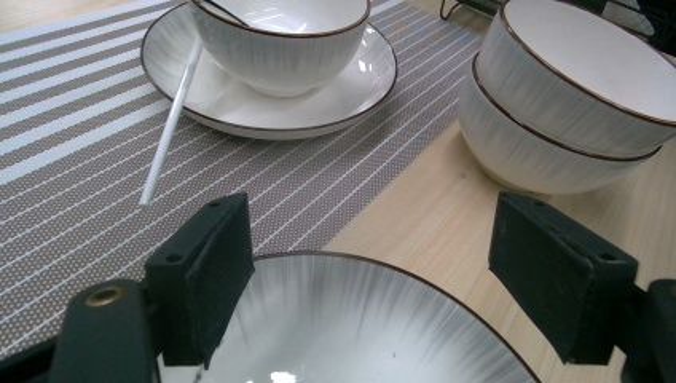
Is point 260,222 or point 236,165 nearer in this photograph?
point 260,222

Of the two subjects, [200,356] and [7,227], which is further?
[7,227]

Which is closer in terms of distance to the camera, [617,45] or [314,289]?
[314,289]

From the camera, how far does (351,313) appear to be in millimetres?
149

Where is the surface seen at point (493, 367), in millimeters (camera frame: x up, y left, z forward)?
(-68, -60, 132)

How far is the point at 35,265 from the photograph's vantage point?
0.16m

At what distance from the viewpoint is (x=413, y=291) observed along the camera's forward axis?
0.14 meters

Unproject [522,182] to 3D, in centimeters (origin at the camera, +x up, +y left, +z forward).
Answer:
(0.5, -11.2, 21.0)

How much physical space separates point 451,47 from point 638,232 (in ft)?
0.77

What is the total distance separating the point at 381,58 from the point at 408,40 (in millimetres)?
99

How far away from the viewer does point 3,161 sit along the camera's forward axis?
0.20 m

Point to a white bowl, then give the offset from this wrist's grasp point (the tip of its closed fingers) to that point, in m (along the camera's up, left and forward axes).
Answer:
(279, 40), offset (0.089, 0.041, 0.073)

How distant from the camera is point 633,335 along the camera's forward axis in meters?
0.06

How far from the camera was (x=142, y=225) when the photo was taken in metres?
0.18

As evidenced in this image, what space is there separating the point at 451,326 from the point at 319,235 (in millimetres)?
86

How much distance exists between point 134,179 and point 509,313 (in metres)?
0.22

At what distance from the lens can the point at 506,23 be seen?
18.0cm

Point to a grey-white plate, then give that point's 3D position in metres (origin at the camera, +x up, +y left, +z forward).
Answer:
(343,318), at (-0.055, -0.002, 0.150)

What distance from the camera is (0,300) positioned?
0.502 feet
